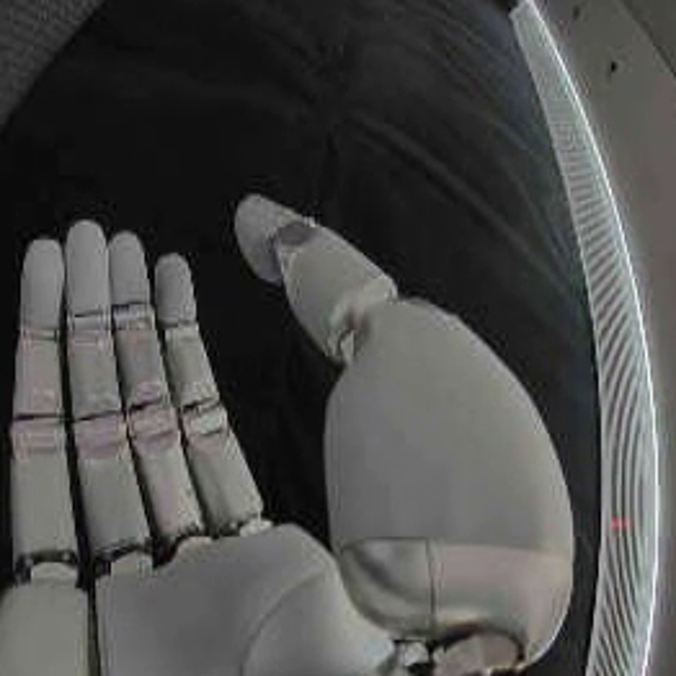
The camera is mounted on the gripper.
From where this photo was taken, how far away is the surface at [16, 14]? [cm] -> about 13.6 cm
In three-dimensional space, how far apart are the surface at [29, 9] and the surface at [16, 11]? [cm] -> about 1.7 cm
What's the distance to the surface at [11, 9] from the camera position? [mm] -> about 128 mm
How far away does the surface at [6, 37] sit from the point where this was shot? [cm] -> about 13.6 cm
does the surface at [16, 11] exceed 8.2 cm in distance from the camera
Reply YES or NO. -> YES
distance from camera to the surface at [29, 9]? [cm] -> about 14.7 cm
